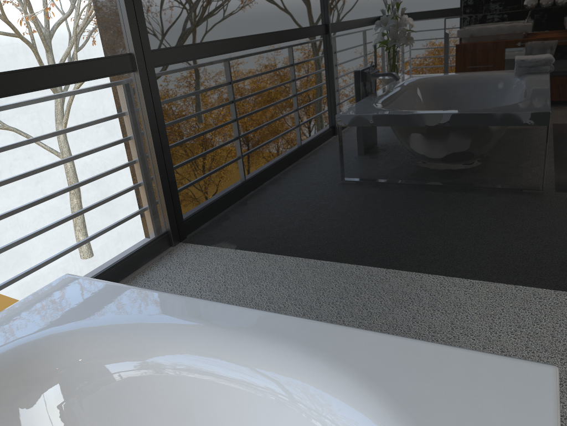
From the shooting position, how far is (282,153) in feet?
7.78

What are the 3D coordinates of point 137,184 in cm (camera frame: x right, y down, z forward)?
(-194, -31, 651)

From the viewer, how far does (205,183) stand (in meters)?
2.65

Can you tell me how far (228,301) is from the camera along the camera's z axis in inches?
87.5

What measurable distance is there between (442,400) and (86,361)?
0.81 metres

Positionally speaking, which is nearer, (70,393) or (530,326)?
(70,393)

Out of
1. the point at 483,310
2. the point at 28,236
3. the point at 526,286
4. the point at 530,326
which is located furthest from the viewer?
the point at 28,236

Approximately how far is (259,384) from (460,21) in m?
1.51

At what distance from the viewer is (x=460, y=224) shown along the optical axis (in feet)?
6.91

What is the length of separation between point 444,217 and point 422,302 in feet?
1.25

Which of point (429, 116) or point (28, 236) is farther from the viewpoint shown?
point (28, 236)

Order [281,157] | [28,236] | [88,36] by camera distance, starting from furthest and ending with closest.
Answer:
[88,36]
[28,236]
[281,157]

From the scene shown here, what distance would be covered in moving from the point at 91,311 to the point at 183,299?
0.79 ft

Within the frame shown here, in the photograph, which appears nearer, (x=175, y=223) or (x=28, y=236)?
(x=175, y=223)

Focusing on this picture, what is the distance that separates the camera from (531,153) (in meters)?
1.88

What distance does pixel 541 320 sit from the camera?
1.85 metres

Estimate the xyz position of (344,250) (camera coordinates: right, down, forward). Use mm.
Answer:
(301, 208, 2415)

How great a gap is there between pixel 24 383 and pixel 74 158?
5.02 meters

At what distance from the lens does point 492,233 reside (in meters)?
2.06

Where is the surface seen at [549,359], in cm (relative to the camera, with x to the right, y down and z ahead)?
(90, 51, 165)

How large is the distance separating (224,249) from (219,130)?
677mm

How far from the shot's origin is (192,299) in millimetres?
1275

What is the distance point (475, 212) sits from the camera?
2.06 metres
